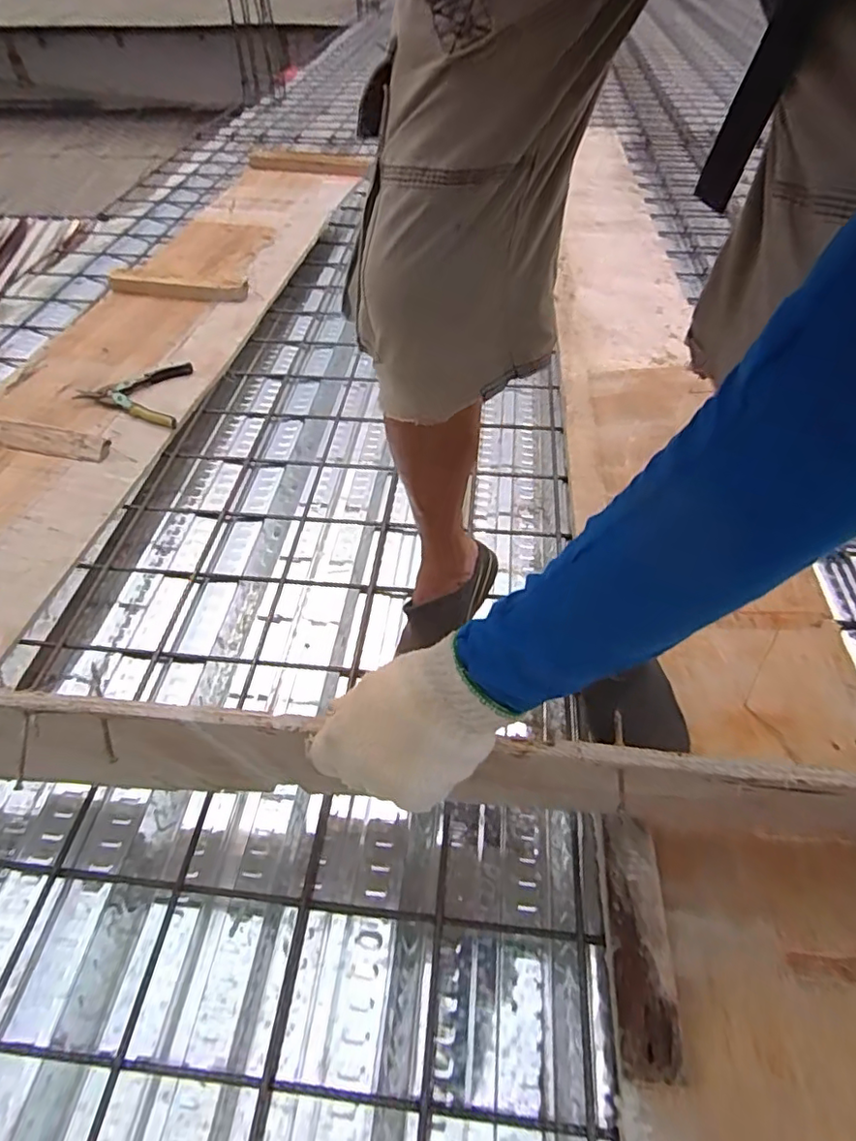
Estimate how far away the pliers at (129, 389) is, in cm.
120.2
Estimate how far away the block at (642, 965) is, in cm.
58.9
